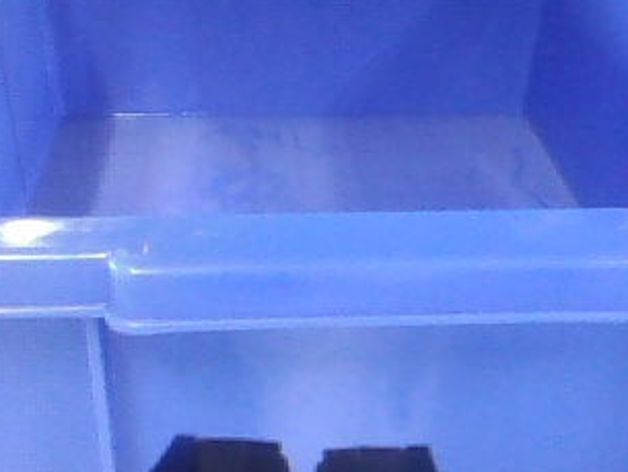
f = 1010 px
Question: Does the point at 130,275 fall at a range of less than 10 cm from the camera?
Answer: no

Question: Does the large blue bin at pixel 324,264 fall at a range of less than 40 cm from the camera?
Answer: yes

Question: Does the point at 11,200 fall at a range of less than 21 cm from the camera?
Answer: no

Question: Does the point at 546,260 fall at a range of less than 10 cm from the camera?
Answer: no

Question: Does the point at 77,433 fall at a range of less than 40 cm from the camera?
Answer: yes

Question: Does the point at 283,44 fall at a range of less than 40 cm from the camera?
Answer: no

